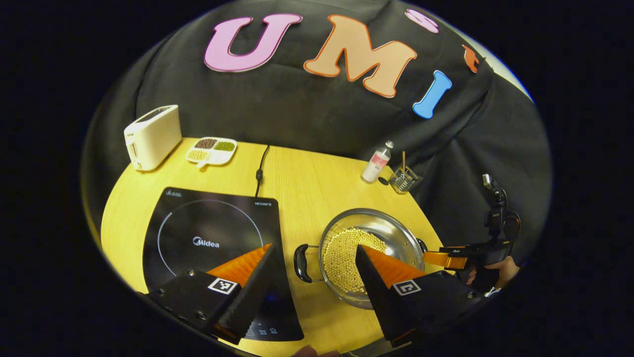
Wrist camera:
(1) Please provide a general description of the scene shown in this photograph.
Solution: A light wooden table stands before a dark cloth backdrop decorated with large colourful letters. On the table are a black cooktop, a metal pot containing many small yellow pieces, a white toaster, a sectioned white dish, a bottle and a small dark container. The jaws of a gripper extend into the foreground, and another device held by a hand is visible at the right.
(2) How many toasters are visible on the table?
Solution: One toaster.
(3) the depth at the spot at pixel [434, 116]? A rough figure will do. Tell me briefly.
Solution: Close to 56 centimeters.
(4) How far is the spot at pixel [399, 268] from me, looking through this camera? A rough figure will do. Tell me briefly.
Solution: Around 9 centimeters.
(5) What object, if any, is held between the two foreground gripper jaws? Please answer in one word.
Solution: Nothing.
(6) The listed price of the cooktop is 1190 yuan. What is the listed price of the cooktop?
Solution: The listed price of the cooktop is 1190 yuan.
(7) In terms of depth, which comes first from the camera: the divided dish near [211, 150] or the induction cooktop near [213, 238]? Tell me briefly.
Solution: It's the induction cooktop.
